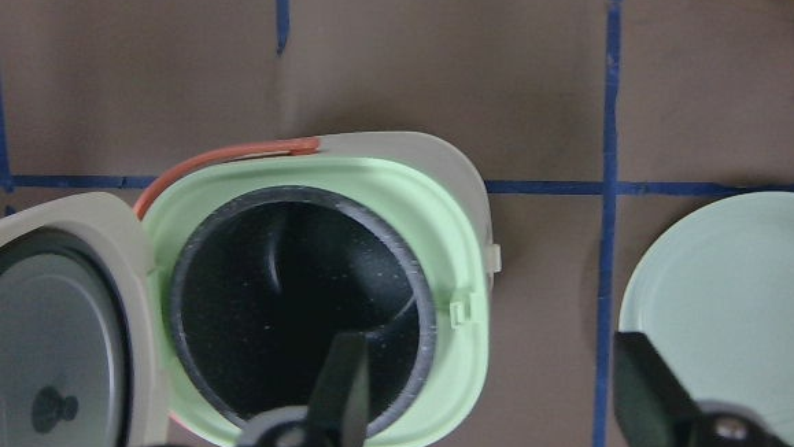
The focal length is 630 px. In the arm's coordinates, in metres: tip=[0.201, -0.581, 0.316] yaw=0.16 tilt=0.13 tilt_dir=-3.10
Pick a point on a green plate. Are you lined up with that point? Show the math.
Green plate: at (754, 295)
Going straight down, the gripper lands at: (512, 178)
Error right in the image ≈ 0.175 m
Error up in the image ≈ -0.086 m
Image right, in the arm's axes = (cos(yaw), sin(yaw)) = (cos(0.16), sin(0.16)) = (0.987, 0.159)
Image up, in the arm's axes = (-sin(yaw), cos(yaw)) = (-0.159, 0.987)
Move = error right × image right + error up × image up = 0.175 × (0.987, 0.159) + (-0.086) × (-0.159, 0.987) = (0.186, -0.057) m
New position = tip + move = (0.201, -0.581) + (0.186, -0.057) = (0.387, -0.638) m
Distance to move = √(0.186² + (-0.057)²) = 0.195 m
Lined up (within 0.02 m)? 0.195 ≥ 0.02, so no
